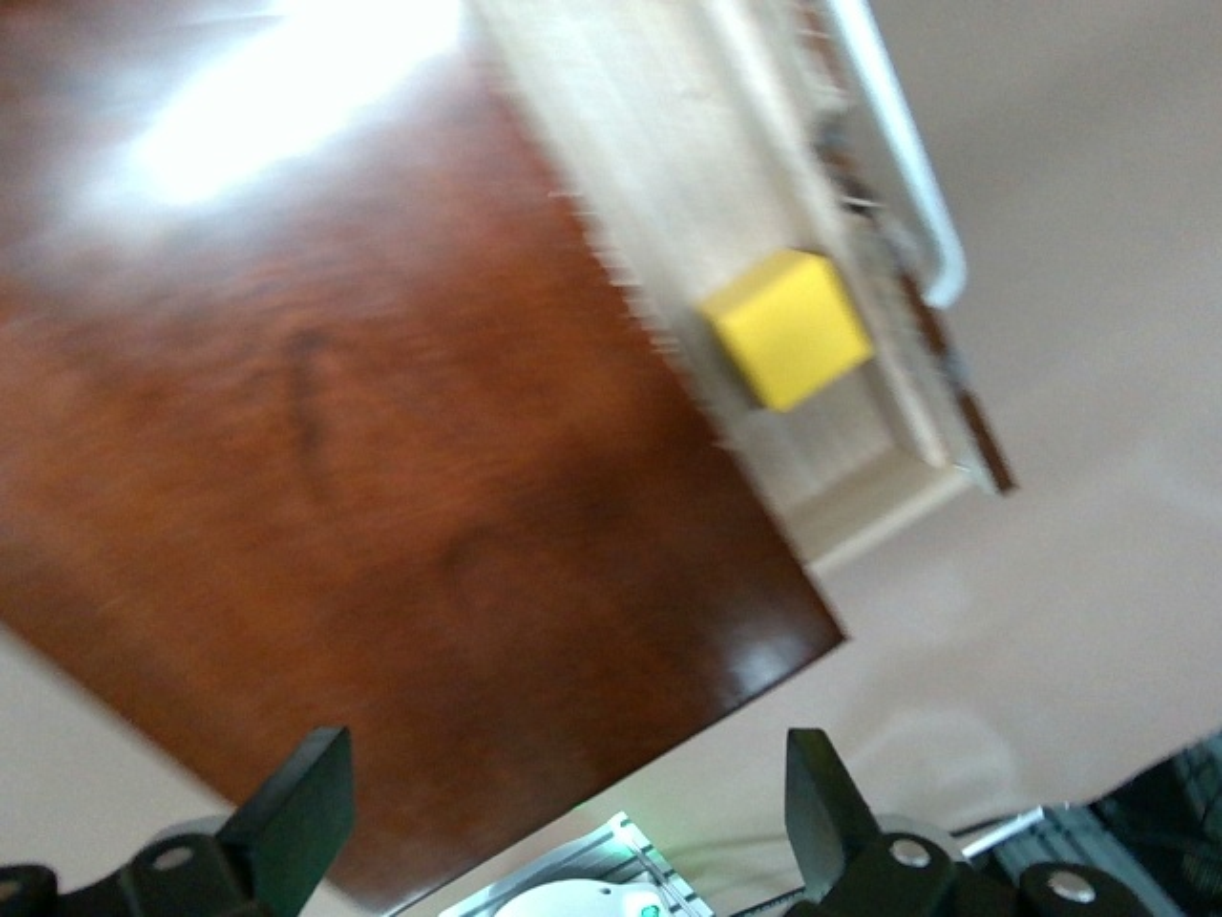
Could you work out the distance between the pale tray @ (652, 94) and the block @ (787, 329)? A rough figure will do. Approx. 11 cm.
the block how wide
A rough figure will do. Approx. 5 cm.
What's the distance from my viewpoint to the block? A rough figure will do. Approx. 31 cm.
